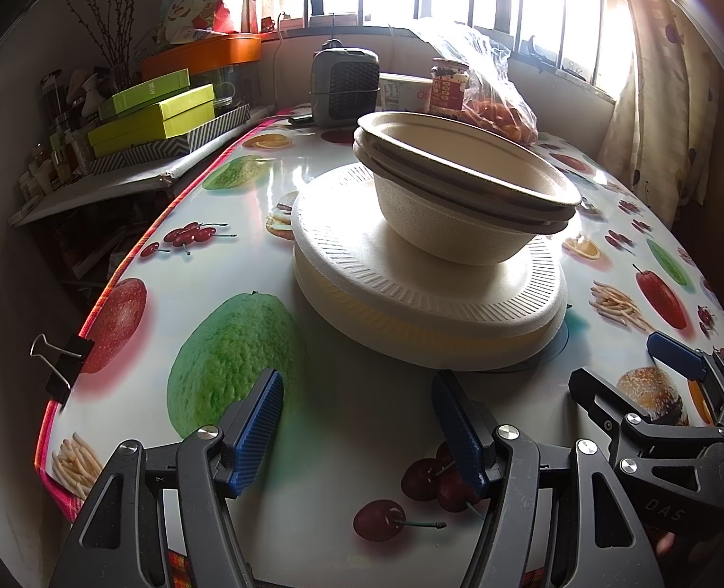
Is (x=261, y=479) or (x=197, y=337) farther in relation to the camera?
(x=197, y=337)

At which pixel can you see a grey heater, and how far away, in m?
(345, 87), 0.352 m

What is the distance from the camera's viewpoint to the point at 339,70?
325mm

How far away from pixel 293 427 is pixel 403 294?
73mm

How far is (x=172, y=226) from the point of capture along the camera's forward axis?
0.682 ft

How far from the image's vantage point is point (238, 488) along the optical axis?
0.061 metres

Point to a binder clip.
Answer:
[58,361]

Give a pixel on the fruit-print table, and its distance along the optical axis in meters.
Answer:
(357,431), 0.108 meters

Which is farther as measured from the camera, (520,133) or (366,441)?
(520,133)

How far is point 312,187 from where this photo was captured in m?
0.180

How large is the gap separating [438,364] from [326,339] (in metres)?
0.055

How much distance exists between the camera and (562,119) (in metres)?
0.574

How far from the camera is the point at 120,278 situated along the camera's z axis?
0.166 metres

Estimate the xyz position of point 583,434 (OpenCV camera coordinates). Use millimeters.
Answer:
(111, 69, 100)

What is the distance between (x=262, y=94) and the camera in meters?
0.616

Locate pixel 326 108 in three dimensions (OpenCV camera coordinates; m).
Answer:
(-0.050, -0.275, 0.365)

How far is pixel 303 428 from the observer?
0.354 feet

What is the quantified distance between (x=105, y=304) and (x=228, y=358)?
12.2 centimetres

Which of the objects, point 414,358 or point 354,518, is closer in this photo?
point 354,518

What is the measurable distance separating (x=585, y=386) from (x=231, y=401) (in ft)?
0.548
